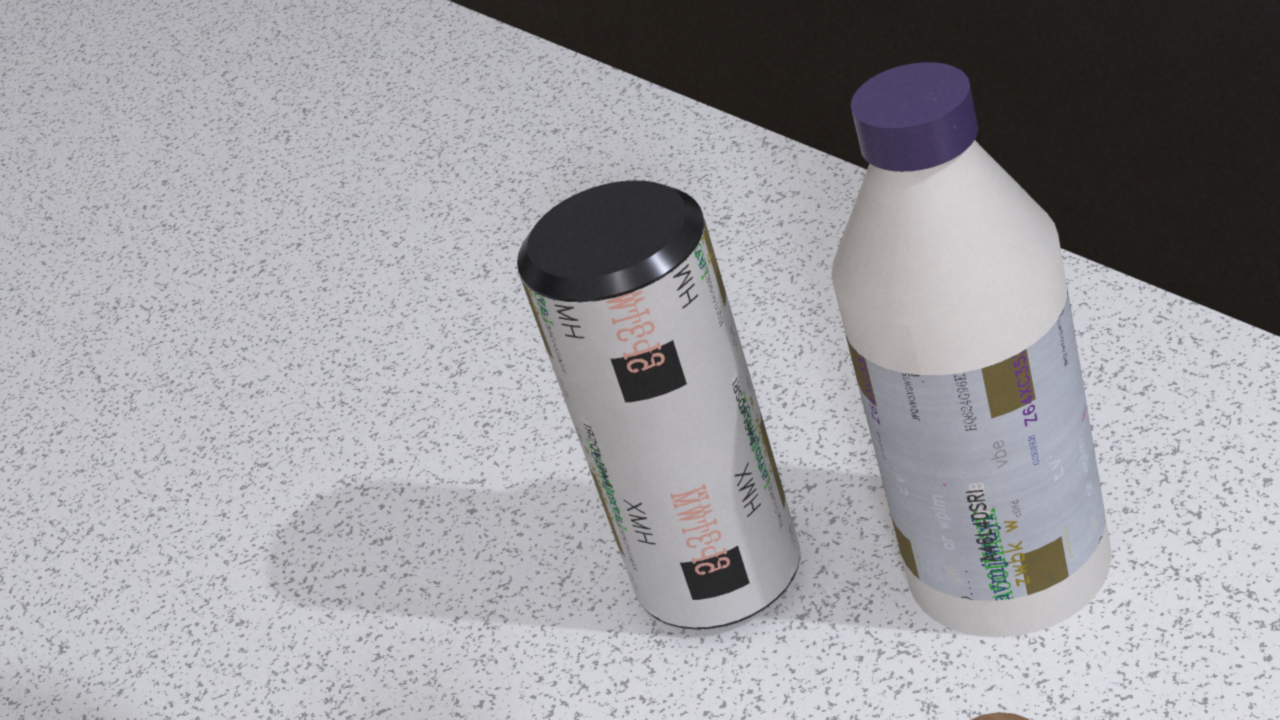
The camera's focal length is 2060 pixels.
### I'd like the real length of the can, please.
14 centimetres.

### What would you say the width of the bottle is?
6 centimetres.

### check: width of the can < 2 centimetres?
Nope.

